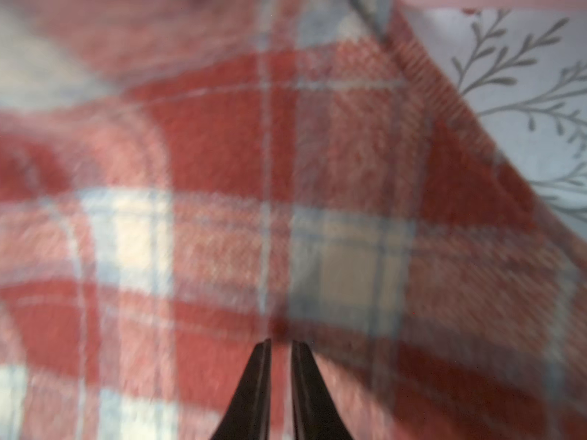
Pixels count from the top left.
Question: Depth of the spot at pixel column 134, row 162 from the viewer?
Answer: 9.0 cm

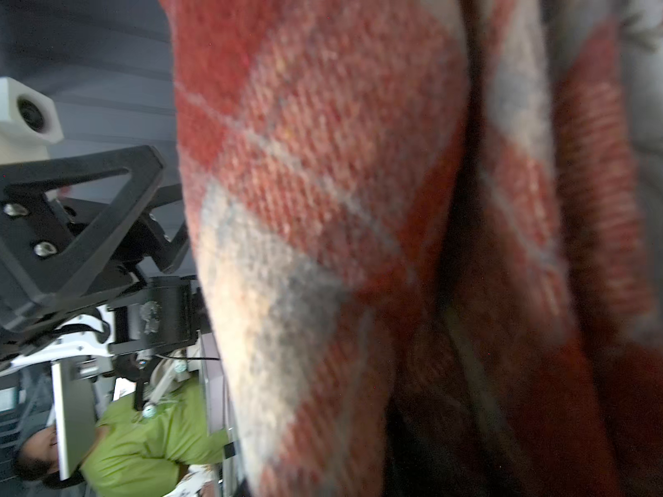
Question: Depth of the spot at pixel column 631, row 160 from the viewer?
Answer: 4.3 cm

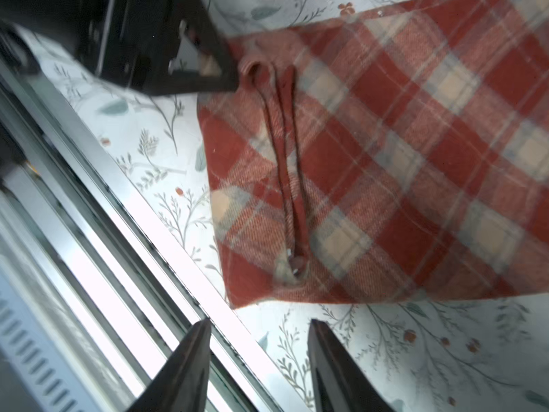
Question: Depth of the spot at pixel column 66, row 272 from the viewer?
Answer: 21.2 cm

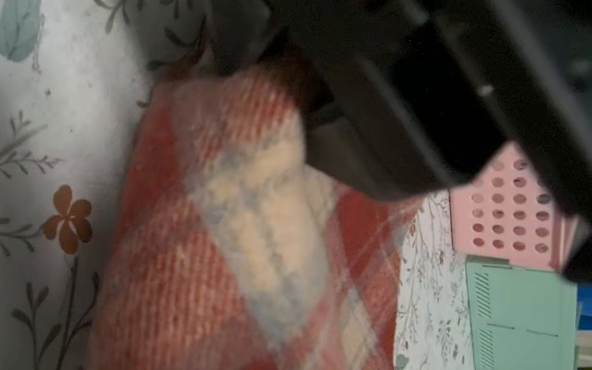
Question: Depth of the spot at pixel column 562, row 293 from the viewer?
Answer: 53.0 cm

